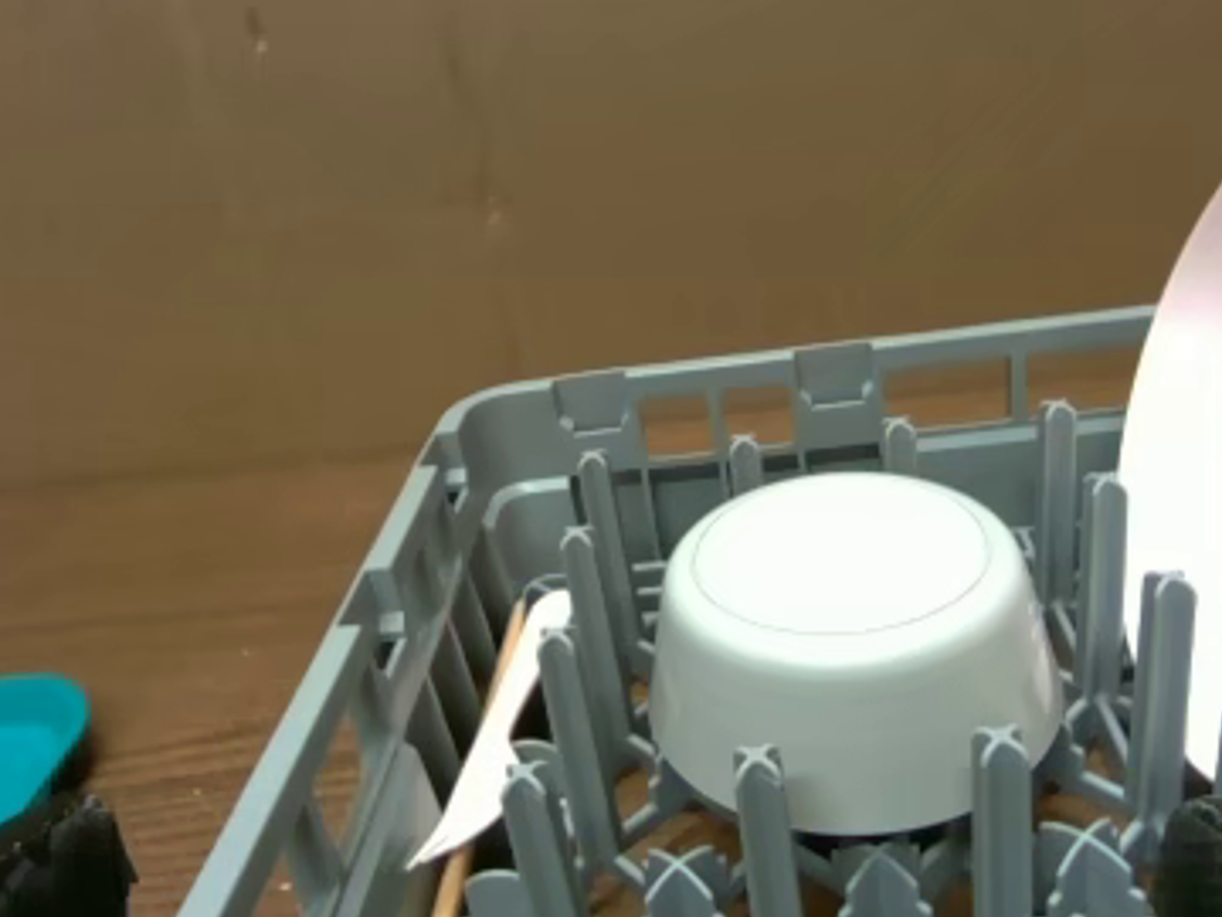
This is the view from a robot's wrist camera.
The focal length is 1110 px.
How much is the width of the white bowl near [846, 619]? 102 millimeters
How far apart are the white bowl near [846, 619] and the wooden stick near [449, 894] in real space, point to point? 133 millimeters
